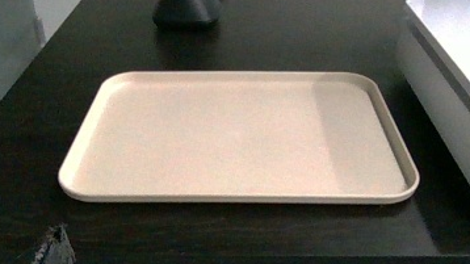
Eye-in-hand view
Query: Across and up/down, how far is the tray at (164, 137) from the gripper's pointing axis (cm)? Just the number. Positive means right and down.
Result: [-7.5, 21.1]
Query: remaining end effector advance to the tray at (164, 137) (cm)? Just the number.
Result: 35.9
